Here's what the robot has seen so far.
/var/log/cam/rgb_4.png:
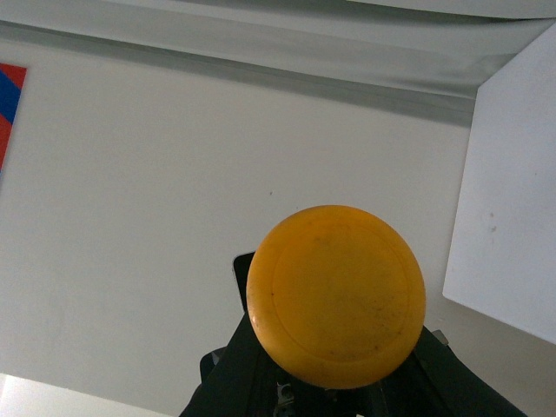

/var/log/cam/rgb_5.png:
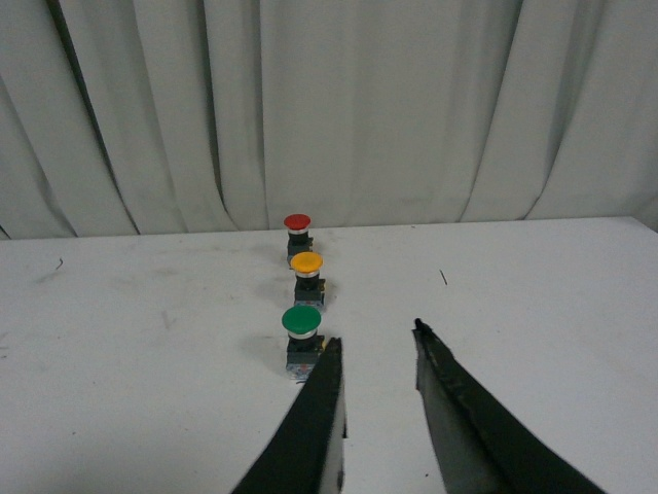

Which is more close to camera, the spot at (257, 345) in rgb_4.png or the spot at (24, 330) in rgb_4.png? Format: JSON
{"value": "spot at (257, 345) in rgb_4.png"}
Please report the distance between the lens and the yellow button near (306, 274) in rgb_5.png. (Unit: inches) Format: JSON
{"value_in": 19.0}
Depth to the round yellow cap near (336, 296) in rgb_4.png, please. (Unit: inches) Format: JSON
{"value_in": 2.6}
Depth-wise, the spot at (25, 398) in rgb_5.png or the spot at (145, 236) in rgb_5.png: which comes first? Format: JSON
{"value": "spot at (25, 398) in rgb_5.png"}
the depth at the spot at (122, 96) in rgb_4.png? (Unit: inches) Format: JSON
{"value_in": 31.6}
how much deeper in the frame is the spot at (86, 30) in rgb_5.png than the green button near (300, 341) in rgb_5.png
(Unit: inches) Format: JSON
{"value_in": 4.5}
